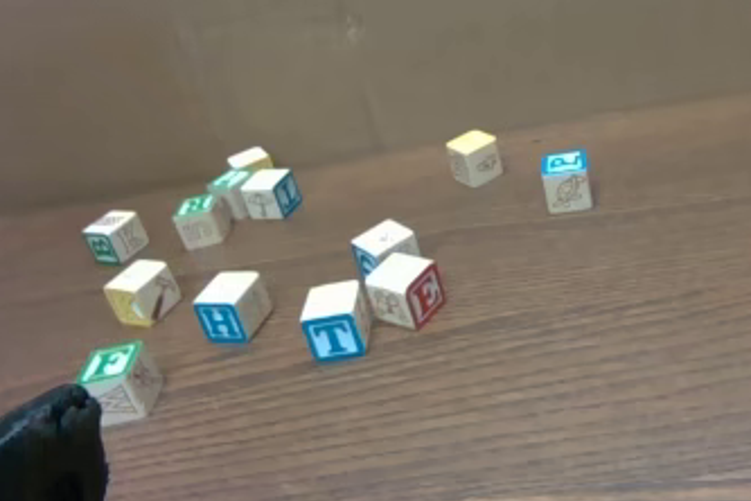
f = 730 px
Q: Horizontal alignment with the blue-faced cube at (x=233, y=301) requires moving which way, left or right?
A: Looks like left.
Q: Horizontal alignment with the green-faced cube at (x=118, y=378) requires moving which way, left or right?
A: Looks like left.
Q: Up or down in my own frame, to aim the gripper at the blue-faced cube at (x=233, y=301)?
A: Move down.
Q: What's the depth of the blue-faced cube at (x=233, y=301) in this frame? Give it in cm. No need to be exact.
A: 43 cm.
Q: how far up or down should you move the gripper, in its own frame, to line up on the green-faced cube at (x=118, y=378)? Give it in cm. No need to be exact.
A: The gripper should go 19 cm down.
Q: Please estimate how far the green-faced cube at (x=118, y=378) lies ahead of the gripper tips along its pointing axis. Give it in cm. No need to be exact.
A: Around 23 cm to go.
